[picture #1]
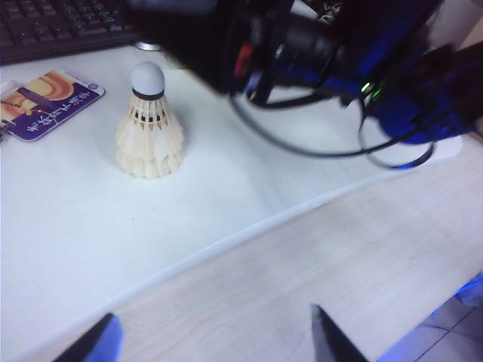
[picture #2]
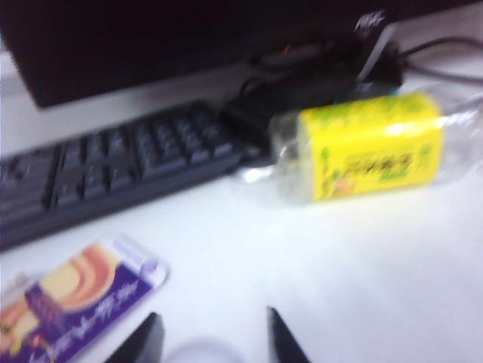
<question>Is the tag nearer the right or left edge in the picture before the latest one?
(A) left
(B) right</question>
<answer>A</answer>
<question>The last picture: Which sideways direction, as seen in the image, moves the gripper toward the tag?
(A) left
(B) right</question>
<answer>B</answer>
